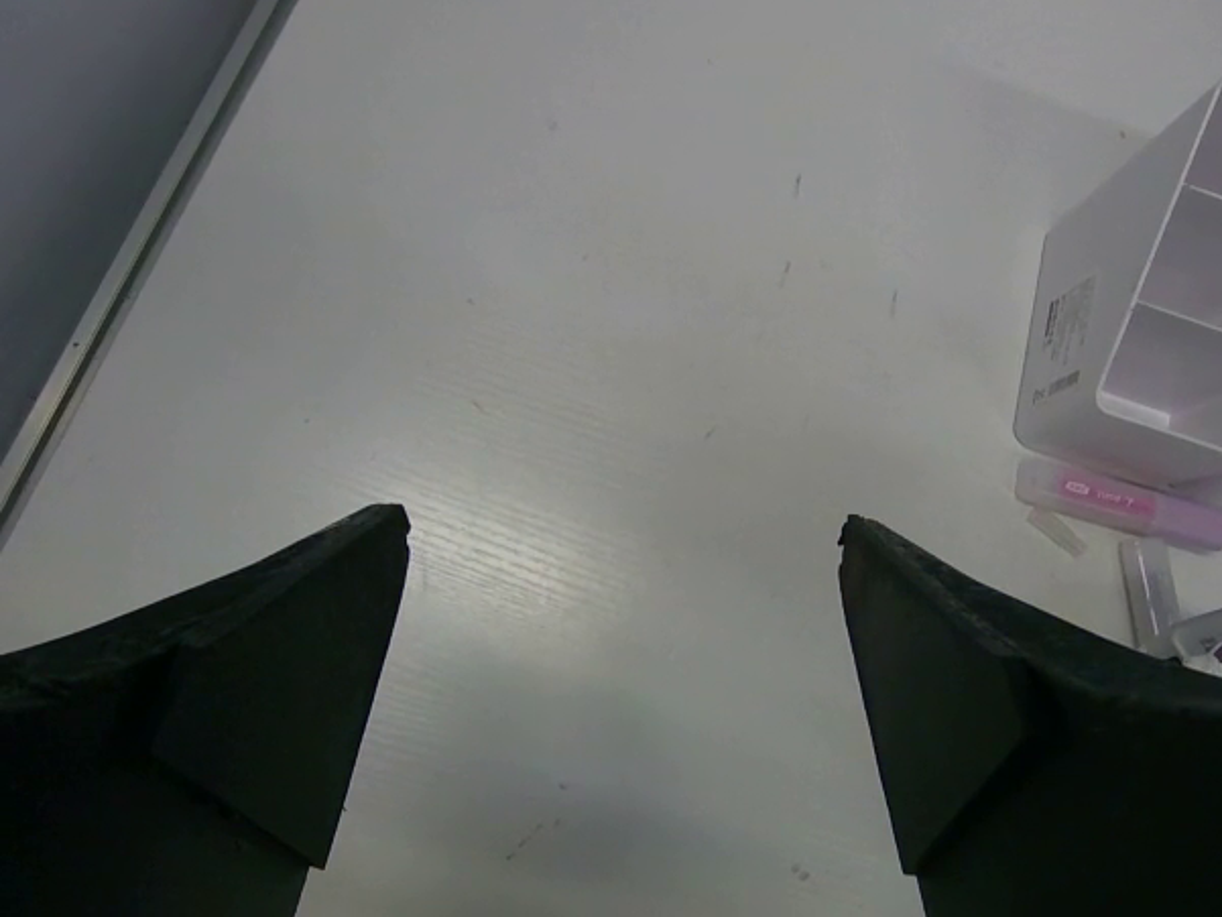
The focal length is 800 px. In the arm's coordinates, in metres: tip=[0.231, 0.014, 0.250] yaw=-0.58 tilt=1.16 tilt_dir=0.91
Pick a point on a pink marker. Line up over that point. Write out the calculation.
Pink marker: pixel (1064, 488)
Spot straight below the gripper: (555, 612)
Error right in the image ≈ 0.265 m
Error up in the image ≈ 0.066 m
Image right, in the arm's axes = (cos(yaw), sin(yaw)) = (cos(-0.58), sin(-0.58)) = (0.836, -0.548)
Image up, in the arm's axes = (-sin(yaw), cos(yaw)) = (0.548, 0.836)
Move = error right · image right + error up · image up = 0.265 · (0.836, -0.548) + 0.066 · (0.548, 0.836) = (0.258, -0.090) m
Target = tip + move = (0.231, 0.014) + (0.258, -0.090) = (0.489, -0.076) m
Length of the move = √(0.258² + (-0.090)²) = 0.273 m
Lined up before the move (within 0.02 m)? 0.273 ≥ 0.02, so no
